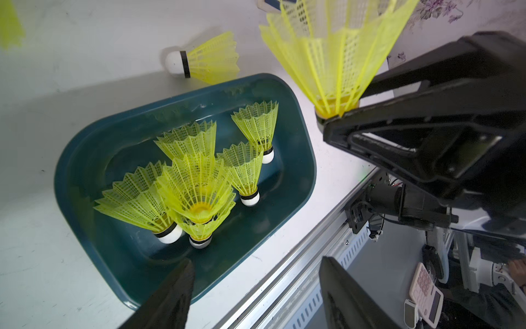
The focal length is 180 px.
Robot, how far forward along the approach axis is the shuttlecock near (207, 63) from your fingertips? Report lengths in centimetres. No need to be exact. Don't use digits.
seventeen centimetres

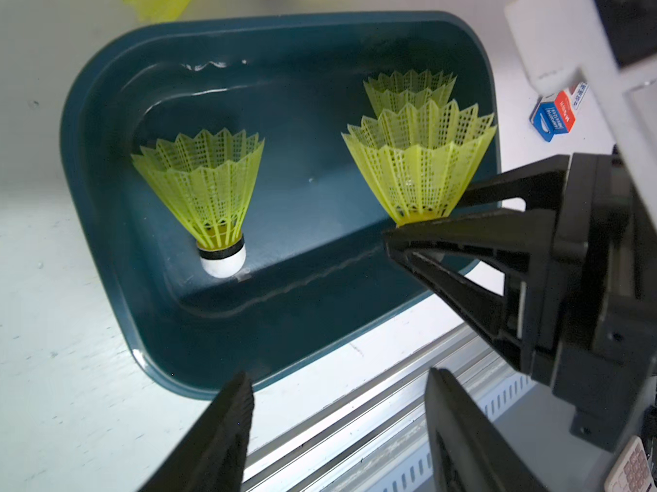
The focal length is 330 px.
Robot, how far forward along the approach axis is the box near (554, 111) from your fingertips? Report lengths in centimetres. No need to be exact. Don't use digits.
twenty-nine centimetres

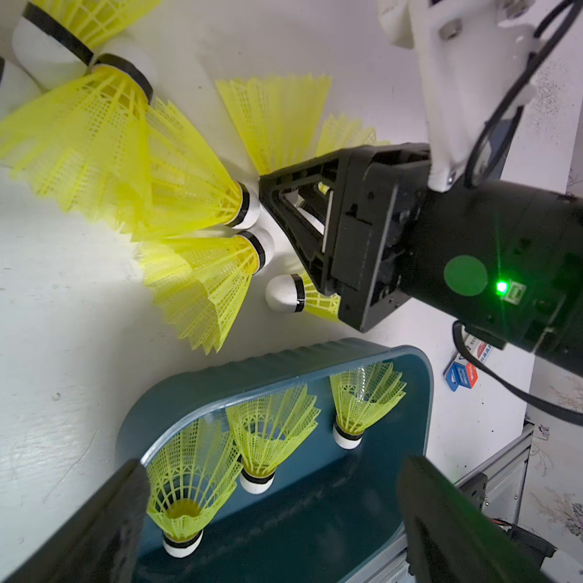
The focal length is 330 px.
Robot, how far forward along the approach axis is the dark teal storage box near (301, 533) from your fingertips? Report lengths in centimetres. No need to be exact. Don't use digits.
nine centimetres

